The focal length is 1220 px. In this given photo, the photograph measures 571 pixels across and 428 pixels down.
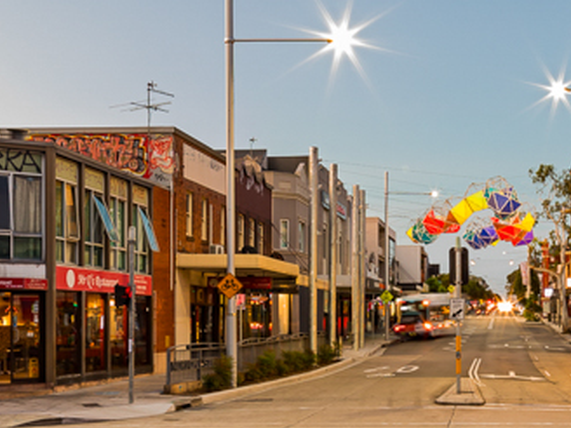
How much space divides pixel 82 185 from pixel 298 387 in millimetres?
8160

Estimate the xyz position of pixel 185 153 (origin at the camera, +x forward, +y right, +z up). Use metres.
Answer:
(43.44, -3.37, 2.11)

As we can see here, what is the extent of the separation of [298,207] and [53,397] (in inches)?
1469

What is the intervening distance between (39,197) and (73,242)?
2.29 meters

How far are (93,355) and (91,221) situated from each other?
12.4 feet

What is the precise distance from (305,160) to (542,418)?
164 feet

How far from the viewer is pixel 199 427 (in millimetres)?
22145

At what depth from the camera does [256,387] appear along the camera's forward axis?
34.2 m

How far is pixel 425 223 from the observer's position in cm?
5824

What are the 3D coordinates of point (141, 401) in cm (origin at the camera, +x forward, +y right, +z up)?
(2837, -312, -419)

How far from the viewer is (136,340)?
38.3m

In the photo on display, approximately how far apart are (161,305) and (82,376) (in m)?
6.71

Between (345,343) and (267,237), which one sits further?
(345,343)

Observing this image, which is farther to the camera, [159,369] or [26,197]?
[159,369]

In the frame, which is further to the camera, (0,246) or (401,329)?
(401,329)

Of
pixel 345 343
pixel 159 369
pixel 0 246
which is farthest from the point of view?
pixel 345 343

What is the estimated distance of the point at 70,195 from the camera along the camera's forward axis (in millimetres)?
33526

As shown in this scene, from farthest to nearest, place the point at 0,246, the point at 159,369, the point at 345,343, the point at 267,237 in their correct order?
the point at 345,343
the point at 267,237
the point at 159,369
the point at 0,246

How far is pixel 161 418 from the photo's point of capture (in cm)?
2487

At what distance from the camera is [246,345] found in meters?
37.3

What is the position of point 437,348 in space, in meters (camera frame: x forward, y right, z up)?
(64.67, 8.16, -7.20)

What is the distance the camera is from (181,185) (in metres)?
43.0

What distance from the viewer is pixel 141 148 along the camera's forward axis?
139 feet
